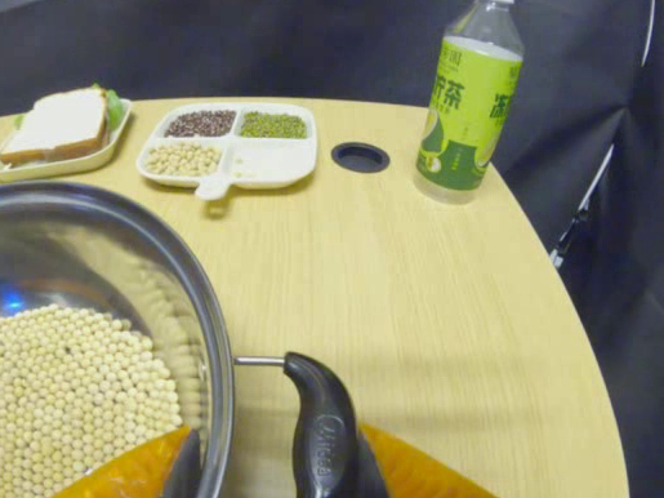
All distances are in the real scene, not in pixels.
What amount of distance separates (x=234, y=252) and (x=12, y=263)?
0.499 feet

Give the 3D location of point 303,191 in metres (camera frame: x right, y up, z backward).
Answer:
(-0.023, 0.055, -0.345)

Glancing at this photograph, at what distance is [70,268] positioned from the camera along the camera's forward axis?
0.20 meters

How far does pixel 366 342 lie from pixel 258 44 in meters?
0.52

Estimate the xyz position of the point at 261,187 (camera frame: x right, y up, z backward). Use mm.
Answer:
(-58, 58, -338)

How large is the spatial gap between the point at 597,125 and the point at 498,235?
1.785ft

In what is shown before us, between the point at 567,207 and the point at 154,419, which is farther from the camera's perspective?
the point at 567,207

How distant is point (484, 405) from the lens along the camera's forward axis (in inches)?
8.30

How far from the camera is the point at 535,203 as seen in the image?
76.6cm

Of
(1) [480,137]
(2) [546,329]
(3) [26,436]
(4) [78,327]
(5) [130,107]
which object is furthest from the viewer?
(5) [130,107]

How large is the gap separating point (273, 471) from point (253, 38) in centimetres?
60.0

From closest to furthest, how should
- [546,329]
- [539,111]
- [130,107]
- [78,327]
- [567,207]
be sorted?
1. [78,327]
2. [546,329]
3. [130,107]
4. [539,111]
5. [567,207]

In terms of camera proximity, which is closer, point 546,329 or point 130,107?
point 546,329

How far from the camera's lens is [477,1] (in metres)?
0.24

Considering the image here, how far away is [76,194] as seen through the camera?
7.50 inches

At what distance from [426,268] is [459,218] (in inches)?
3.10

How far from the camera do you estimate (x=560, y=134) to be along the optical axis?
65.2cm

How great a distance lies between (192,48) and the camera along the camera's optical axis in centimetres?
52.8

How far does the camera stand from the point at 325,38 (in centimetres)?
54.3

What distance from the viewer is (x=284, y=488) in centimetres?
16.6

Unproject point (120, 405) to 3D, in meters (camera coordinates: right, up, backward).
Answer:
(-0.102, -0.087, -0.170)

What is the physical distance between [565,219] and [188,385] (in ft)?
2.86

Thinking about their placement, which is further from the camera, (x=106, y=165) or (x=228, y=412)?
(x=106, y=165)
